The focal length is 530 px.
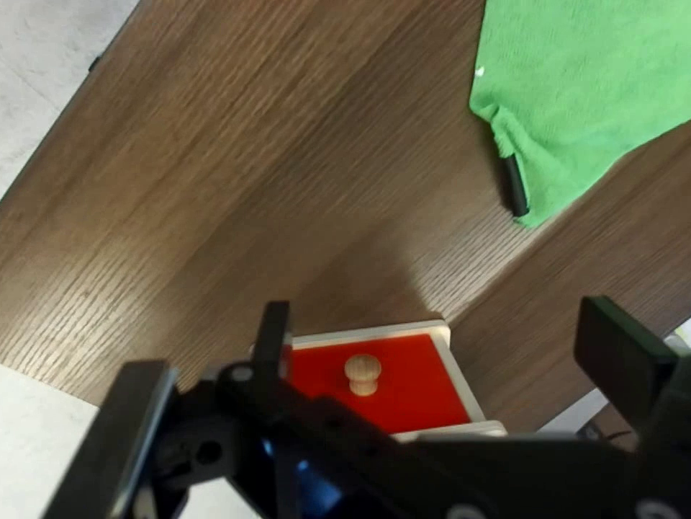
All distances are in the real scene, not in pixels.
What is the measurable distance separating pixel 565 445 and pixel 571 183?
27.8cm

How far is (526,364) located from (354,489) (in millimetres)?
376

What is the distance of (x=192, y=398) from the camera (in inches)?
4.54

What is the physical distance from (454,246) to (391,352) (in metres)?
0.087

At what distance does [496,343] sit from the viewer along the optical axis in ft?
1.348

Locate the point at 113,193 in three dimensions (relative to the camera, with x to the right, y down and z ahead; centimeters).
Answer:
(-13.9, -4.0, 31.9)

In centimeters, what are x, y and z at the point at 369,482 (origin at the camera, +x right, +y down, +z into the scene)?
(0.4, 3.3, 7.9)

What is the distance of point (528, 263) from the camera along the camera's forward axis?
37.8 cm

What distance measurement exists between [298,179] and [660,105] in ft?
0.737

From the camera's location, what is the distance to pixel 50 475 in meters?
1.461

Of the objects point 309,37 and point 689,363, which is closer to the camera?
point 689,363

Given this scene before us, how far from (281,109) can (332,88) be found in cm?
3.2

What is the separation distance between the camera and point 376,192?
1.108 ft

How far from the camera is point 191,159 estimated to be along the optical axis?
12.38 inches

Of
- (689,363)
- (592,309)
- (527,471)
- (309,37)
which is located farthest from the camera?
(309,37)

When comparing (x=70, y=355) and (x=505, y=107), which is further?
(x=70, y=355)

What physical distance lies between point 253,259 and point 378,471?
0.282 meters

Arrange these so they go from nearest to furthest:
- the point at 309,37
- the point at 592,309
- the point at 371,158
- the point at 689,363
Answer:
the point at 689,363
the point at 592,309
the point at 309,37
the point at 371,158

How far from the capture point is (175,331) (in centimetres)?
37.6

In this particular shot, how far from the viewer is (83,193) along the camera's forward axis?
0.316m

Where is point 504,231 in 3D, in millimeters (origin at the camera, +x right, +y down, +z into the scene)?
(109, -19, 362)

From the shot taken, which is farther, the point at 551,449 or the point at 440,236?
the point at 440,236

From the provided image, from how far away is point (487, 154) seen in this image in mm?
333
